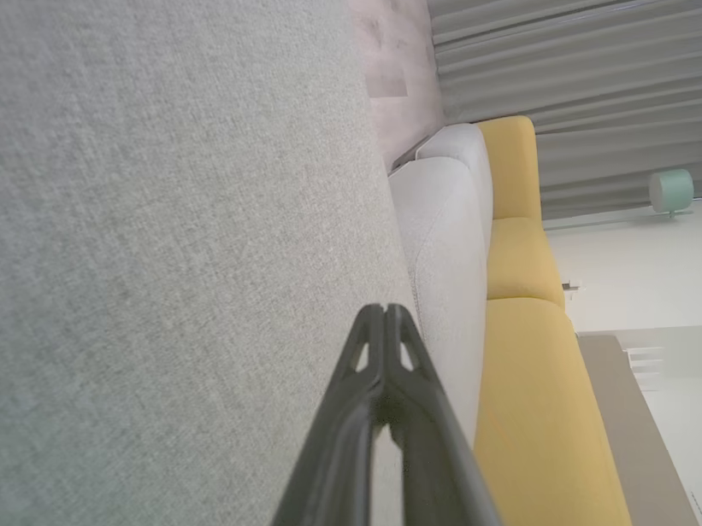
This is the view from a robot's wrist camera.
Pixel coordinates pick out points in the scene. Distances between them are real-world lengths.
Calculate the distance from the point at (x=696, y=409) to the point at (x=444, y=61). 3.0 metres
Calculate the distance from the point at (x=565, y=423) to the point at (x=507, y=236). 1.5 metres
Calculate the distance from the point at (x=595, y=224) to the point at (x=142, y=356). 3.7 metres
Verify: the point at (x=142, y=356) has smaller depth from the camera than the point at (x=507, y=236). yes
